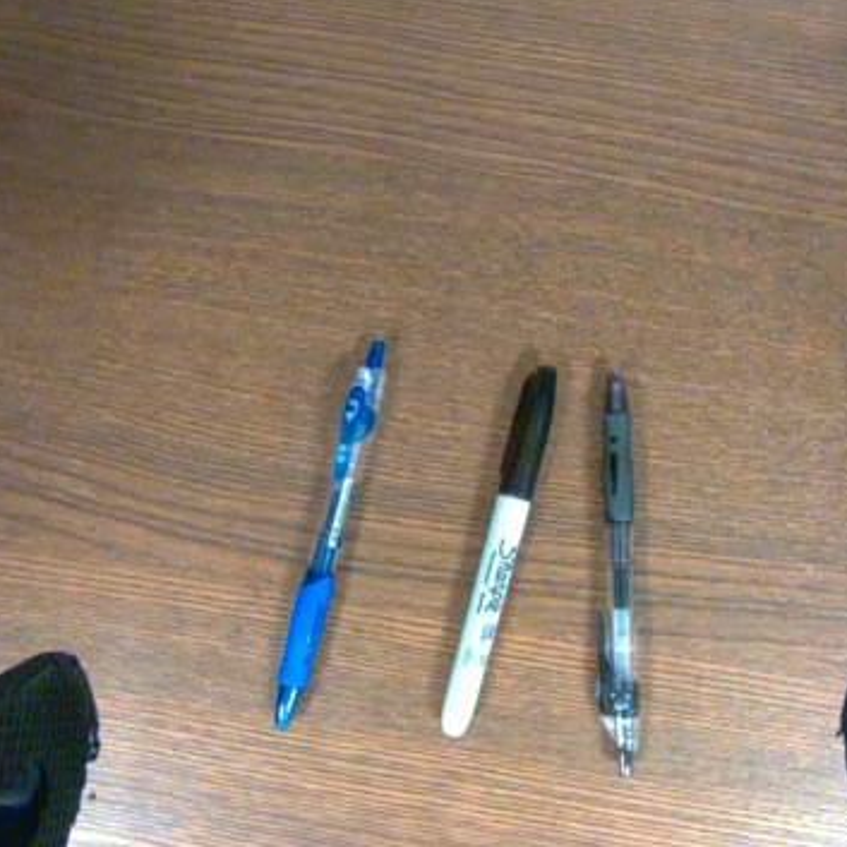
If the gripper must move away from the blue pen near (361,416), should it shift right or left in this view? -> Right.
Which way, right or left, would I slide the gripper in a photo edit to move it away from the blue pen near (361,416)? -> Right.
